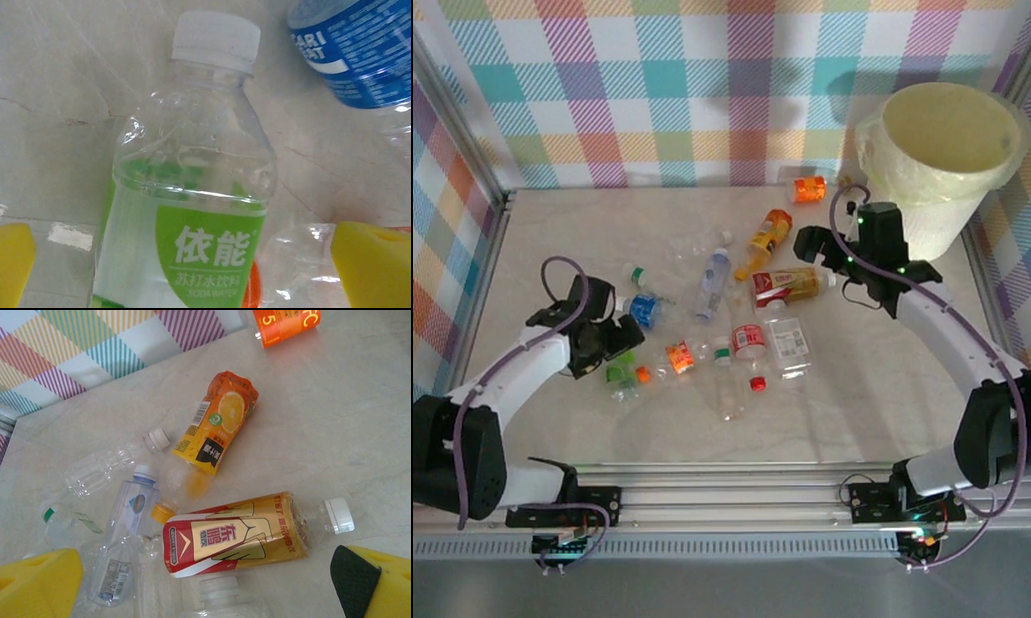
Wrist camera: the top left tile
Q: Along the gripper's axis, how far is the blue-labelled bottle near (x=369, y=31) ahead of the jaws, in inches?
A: 1.5 in
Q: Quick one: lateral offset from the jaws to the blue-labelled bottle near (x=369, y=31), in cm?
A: right 6.4 cm
